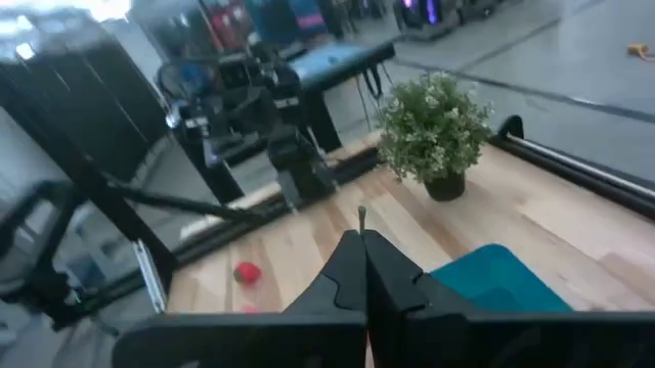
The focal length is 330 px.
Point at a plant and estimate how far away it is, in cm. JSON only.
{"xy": [435, 129], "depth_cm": 47.5}
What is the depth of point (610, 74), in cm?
234.6
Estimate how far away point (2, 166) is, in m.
3.223
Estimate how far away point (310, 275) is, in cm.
57.3
